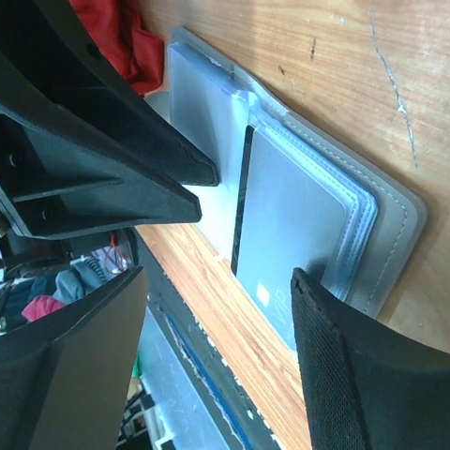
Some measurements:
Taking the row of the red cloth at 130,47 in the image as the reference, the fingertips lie below it.
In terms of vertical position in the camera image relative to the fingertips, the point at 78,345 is further down.
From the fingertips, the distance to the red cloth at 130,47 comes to 174 mm.
